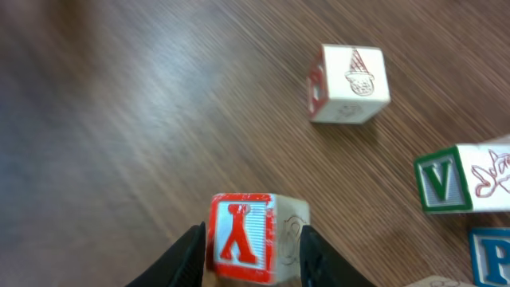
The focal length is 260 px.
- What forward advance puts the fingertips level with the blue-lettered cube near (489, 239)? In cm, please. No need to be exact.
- Approx. 2 cm
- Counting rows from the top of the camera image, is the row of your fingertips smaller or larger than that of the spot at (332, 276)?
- Smaller
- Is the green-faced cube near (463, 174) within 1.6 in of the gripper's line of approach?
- Nope
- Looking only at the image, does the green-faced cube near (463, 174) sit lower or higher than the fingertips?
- Higher
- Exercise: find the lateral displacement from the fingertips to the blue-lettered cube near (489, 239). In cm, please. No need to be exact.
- Right by 12 cm
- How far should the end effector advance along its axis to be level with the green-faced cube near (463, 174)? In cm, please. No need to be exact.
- Approx. 3 cm
